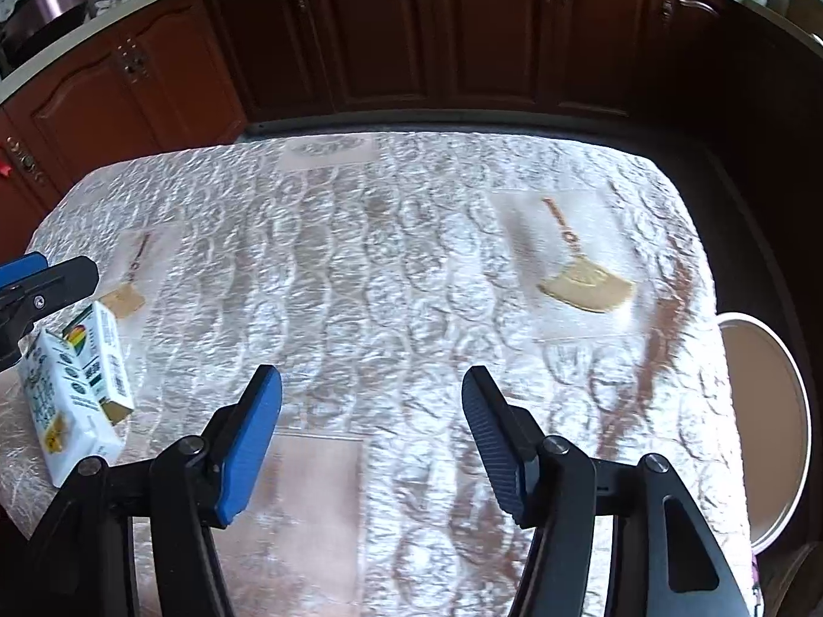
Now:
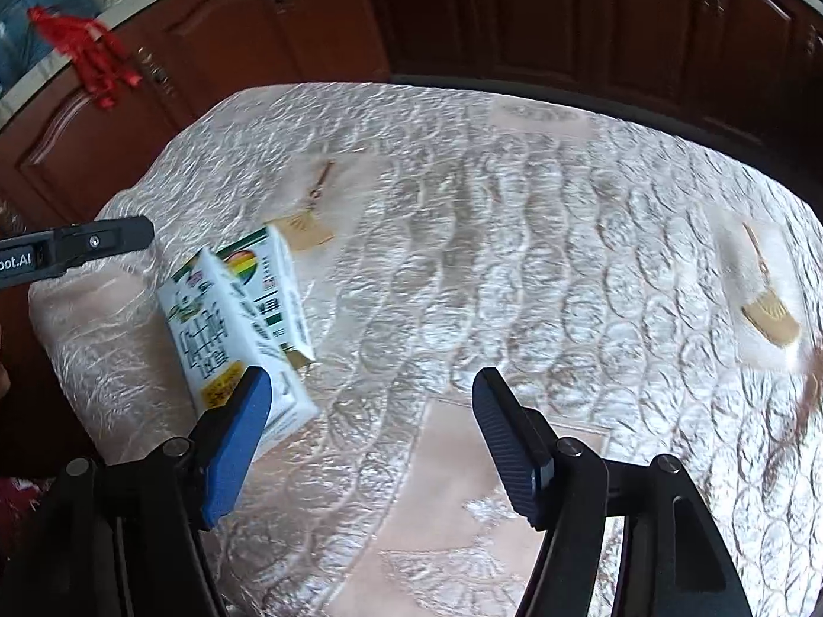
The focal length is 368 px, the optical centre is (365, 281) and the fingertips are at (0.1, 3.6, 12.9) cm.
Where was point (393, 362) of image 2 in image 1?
[184, 401]
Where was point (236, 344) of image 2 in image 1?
[58, 399]
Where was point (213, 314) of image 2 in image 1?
[46, 379]
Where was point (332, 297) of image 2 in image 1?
[143, 354]
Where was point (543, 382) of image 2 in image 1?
[301, 400]
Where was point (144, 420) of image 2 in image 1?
[22, 472]
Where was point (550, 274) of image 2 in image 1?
[312, 301]
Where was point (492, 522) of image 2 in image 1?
[274, 528]
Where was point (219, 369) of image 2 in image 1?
[51, 420]
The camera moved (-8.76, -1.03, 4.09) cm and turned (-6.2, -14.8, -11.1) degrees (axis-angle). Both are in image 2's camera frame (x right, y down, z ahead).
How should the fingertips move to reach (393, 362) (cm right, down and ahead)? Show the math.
In image 1: (184, 401)
Lens distortion: too large to triangulate
Depth by eye: about 20.6 cm
Right of the camera = (x - centre x) * depth / focal length = (393 - 365) * 20.6 / 368 = 1.6 cm
Down from the camera = (y - centre y) * depth / focal length = (362 - 281) * 20.6 / 368 = 4.5 cm
Offset = (right, down, depth) - fingertips = (1.6, 4.5, 20.6) - (0.1, 3.6, 12.9) = (1.5, 0.9, 7.7) cm
Between the fingers? no
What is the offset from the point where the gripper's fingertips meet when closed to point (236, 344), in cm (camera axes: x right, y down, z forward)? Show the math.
In image 1: (58, 399)
Lens distortion: too large to triangulate
Depth by eye: about 16.4 cm
Right of the camera: about -6.1 cm
Down from the camera: about 3.0 cm
Offset = (right, down, depth) - fingertips = (-6.1, 3.0, 16.4) - (0.1, 3.6, 12.9) = (-6.2, -0.6, 3.5) cm
Between the fingers? no
